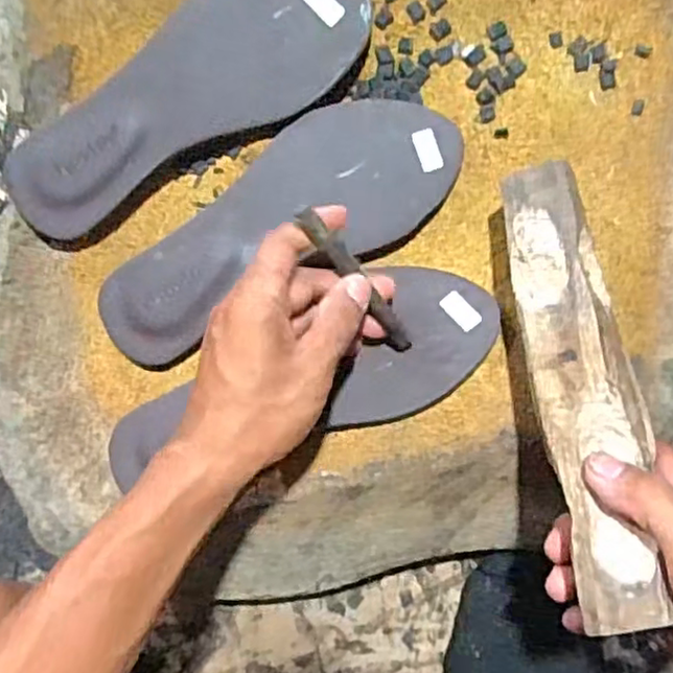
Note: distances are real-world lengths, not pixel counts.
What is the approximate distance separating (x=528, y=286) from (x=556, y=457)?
93 millimetres

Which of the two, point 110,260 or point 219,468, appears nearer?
point 219,468

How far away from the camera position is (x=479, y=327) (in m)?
0.405

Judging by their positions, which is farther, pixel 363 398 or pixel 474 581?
pixel 474 581

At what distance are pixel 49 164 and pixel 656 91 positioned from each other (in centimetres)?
36.8

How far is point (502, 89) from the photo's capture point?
0.426 meters

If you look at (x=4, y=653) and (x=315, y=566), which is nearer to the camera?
(x=4, y=653)

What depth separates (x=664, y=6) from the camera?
40.7cm

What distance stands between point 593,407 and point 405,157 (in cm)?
18.8

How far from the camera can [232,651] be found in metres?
0.485

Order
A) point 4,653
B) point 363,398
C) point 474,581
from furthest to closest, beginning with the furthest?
point 474,581 → point 363,398 → point 4,653

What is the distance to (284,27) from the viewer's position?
1.373ft

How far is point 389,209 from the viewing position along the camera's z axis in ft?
1.392

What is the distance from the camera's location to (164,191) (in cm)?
44.6

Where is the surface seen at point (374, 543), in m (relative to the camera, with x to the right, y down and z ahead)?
(0.024, 0.130, 0.431)

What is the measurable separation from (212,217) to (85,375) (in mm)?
129

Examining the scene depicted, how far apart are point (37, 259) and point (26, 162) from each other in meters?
0.060

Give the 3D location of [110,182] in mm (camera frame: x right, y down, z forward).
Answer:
(-139, -94, 421)

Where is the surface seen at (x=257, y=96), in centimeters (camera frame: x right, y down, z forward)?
(-4.8, -14.7, 42.1)

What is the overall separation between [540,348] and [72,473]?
29.0 centimetres

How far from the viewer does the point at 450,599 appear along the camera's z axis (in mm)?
476

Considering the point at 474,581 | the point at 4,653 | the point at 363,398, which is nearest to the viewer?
the point at 4,653

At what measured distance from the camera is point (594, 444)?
33.8 centimetres
